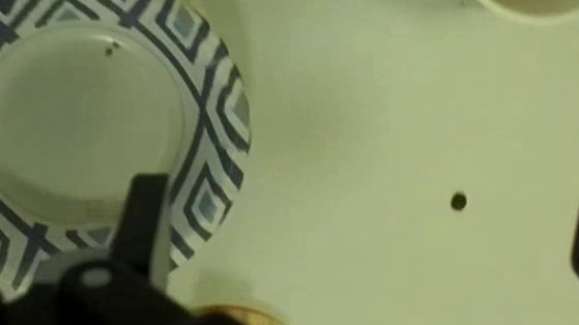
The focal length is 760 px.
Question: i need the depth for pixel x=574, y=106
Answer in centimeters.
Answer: about 44.3 centimeters

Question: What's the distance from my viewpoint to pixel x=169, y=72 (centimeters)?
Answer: about 36.9 centimeters

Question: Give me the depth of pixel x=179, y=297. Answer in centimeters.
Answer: about 39.6 centimeters

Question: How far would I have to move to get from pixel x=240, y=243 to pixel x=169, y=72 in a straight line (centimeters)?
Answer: about 9.8 centimeters

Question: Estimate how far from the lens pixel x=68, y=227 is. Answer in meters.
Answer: about 0.368 meters

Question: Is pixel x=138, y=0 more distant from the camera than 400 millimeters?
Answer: no

